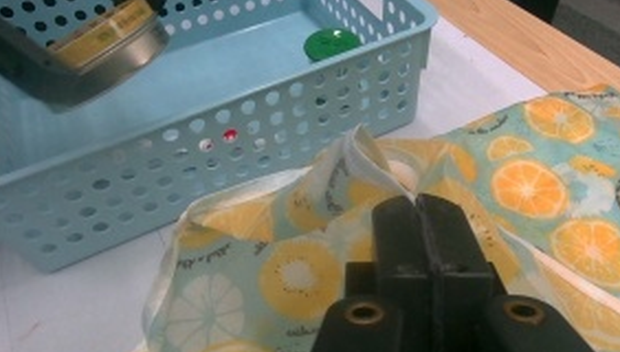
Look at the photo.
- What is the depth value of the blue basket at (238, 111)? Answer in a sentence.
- The blue basket at (238, 111) sits about 27.2 centimeters away.
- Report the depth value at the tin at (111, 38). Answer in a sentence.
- It's roughly 22.4 centimeters from the lens.
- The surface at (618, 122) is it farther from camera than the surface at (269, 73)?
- nope
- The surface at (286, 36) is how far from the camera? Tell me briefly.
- About 44.9 centimeters from the camera.
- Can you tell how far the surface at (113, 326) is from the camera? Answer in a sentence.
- I'd say 27.6 centimeters.
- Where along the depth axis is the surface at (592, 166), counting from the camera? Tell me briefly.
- Maybe 29.5 centimeters.
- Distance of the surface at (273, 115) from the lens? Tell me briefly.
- Maybe 29.1 centimeters.
